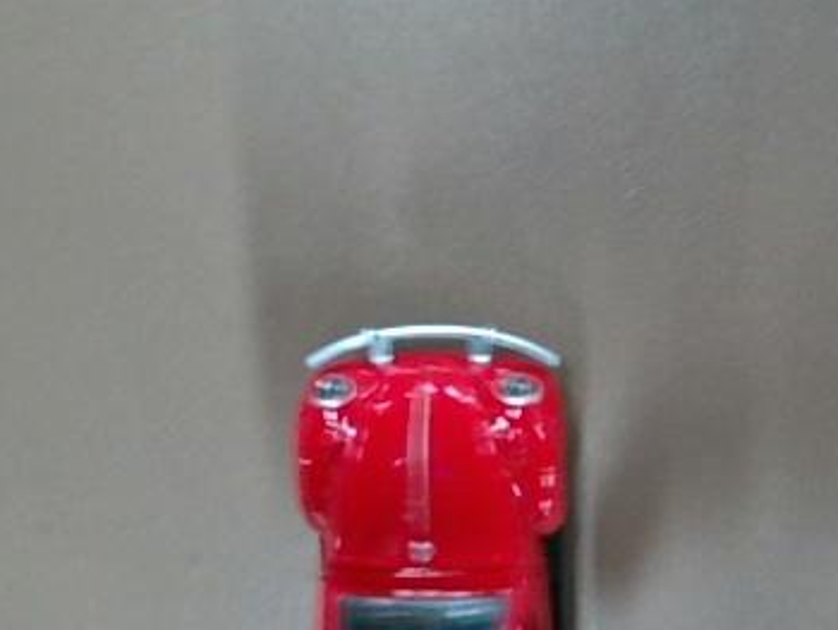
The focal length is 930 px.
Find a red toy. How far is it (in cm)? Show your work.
Pixel: (429, 449)
Edge pixels: (319, 612), (551, 612)
Size in the image = 551 − 319 = 232 px
True size ≈ 3.6 cm
Depth = focal length × true size ÷ size in the image = 930 × 3.6 ÷ 232 = 14.4 cm
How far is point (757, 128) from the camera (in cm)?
15.1
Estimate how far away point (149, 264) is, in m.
0.164
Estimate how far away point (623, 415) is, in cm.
16.0
